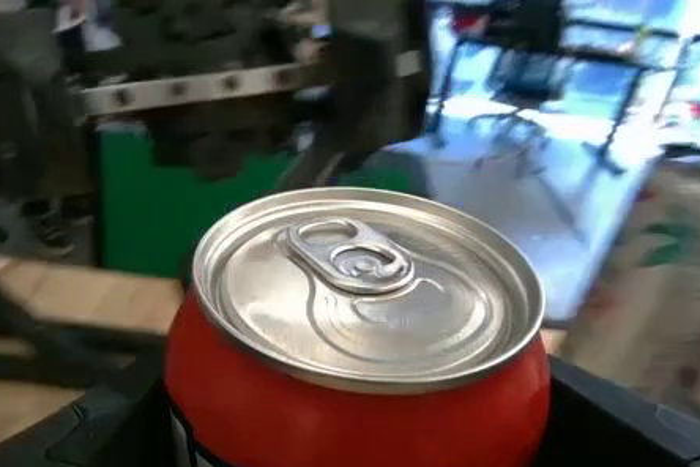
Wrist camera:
- Am I, at my fingertips, closer than 2.6 cm to the can near (x=360, y=379)? Return JSON.
- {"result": false}
